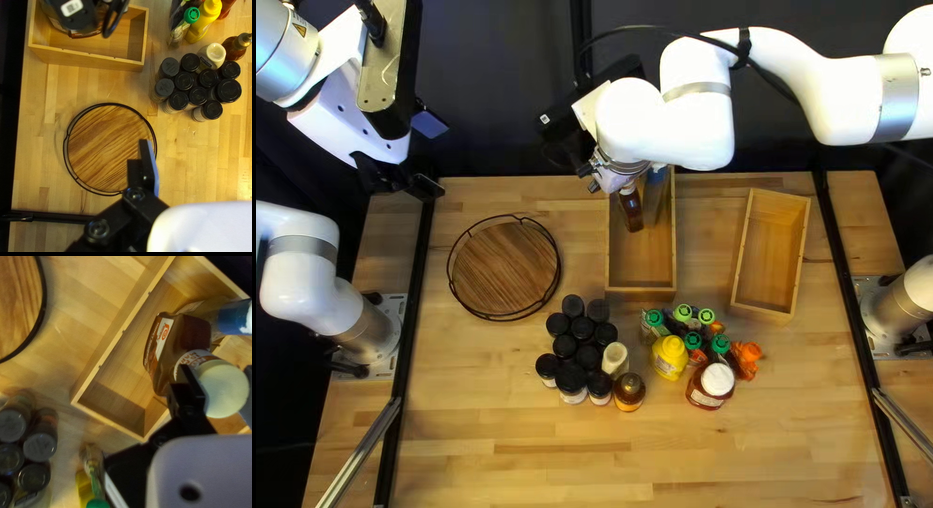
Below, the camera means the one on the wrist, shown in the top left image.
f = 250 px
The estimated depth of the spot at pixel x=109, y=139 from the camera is 645 mm.
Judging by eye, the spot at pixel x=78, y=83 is 677 mm from the camera.
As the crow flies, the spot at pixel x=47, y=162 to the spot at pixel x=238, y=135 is 527 mm.
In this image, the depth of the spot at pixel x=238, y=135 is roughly 676 mm.
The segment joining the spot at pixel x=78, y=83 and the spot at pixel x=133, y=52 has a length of 174 mm.
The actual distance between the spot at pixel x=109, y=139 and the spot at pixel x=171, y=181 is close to 204 mm.
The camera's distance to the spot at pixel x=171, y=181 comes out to 668 mm.
